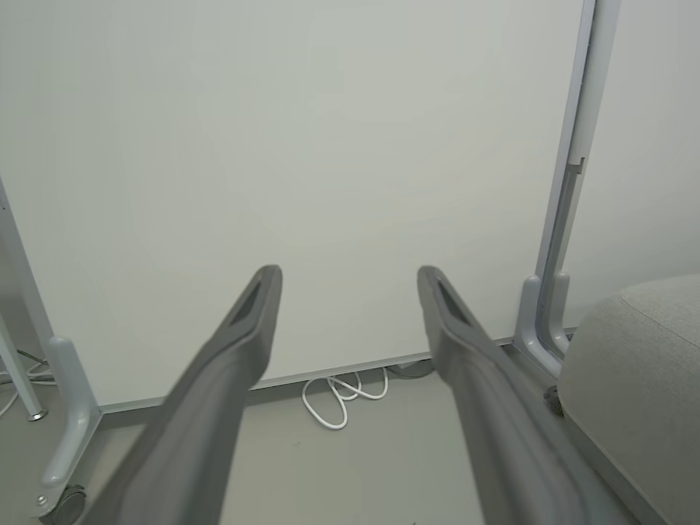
In camera coordinates, the point at 319,375 has a depth of 78 cm.
Looking through the camera, the point at 679,291 is about 50 cm away.
The point at 227,64 sits 52 cm from the camera.
